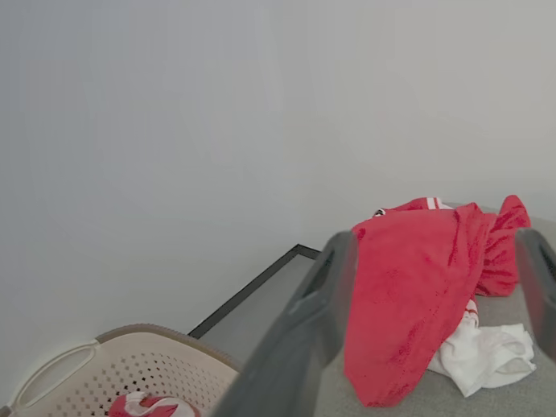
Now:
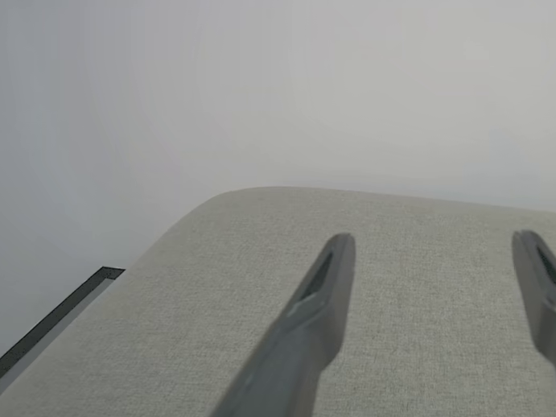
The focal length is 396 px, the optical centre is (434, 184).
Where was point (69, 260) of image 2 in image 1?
[277, 233]
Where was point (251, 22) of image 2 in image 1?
[463, 46]
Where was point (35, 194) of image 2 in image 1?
[264, 177]
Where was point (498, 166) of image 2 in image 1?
out of view
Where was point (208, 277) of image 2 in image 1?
hidden
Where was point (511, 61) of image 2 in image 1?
out of view
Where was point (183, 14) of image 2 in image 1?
[404, 36]
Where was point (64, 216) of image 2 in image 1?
[280, 197]
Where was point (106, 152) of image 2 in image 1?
[321, 149]
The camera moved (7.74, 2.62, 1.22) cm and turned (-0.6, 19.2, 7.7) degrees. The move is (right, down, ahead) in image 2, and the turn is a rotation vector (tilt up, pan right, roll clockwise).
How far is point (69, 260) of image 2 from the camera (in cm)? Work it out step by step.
Match in image 1: (277, 233)
Lens distortion: too large to triangulate
Estimated depth ≈ 73.1 cm
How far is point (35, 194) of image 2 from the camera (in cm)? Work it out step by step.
Match in image 1: (264, 177)
Lens distortion: too large to triangulate
Estimated depth ≈ 64.4 cm
